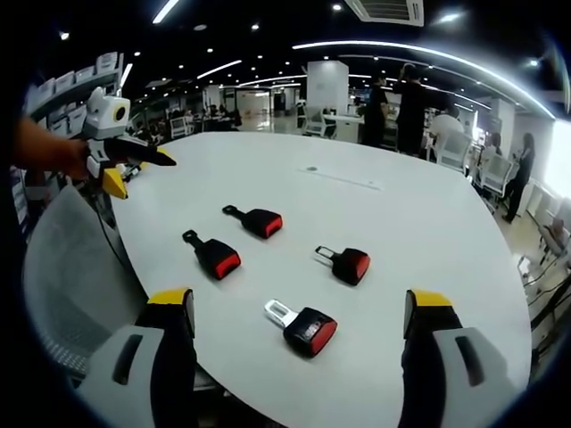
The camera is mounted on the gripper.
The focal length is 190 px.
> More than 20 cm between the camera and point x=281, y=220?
Yes.
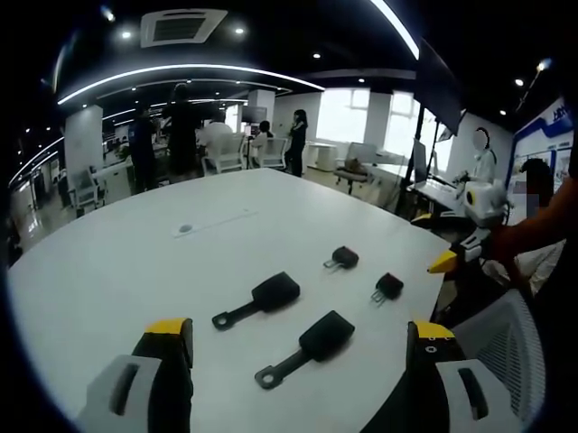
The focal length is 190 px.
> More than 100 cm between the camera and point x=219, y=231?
No.
